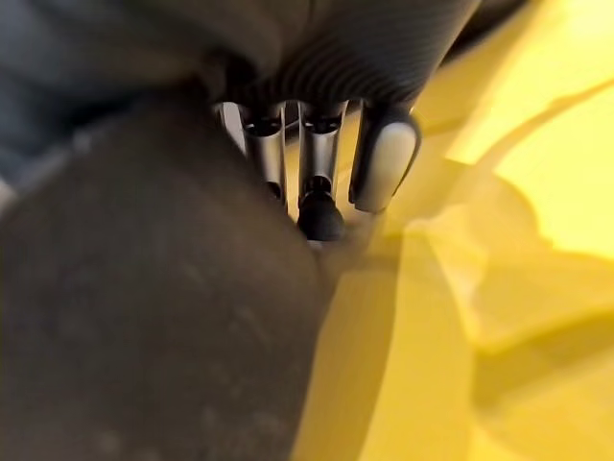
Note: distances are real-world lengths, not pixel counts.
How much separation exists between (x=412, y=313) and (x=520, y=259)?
0.044m

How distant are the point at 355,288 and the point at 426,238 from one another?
0.129 feet

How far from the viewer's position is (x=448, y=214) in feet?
0.441

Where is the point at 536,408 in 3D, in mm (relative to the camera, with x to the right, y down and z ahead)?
(70, 47, 86)

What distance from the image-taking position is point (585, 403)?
81 millimetres

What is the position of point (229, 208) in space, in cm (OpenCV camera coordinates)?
(-1.2, -0.7, 5.9)

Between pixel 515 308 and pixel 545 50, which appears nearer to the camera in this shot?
pixel 515 308

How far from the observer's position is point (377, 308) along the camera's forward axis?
12.1cm

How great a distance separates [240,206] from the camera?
62 mm

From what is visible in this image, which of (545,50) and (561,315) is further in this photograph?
(545,50)

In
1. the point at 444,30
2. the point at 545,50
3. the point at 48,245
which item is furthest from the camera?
the point at 545,50

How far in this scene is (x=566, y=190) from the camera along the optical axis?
0.374 feet

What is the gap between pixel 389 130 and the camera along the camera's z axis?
0.085m

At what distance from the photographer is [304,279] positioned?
0.251 ft

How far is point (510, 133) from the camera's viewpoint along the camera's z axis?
137mm

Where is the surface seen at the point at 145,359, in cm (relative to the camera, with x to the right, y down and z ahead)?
(-2.2, 1.7, 4.6)

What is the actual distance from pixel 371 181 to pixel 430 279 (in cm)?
5.1

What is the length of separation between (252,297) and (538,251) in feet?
0.360

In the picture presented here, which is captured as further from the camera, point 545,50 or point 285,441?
point 545,50

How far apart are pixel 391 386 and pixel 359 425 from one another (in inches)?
0.75

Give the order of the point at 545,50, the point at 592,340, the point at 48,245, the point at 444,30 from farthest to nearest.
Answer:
the point at 545,50
the point at 592,340
the point at 444,30
the point at 48,245

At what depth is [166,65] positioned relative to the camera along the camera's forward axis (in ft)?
0.152

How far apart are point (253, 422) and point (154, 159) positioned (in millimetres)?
51
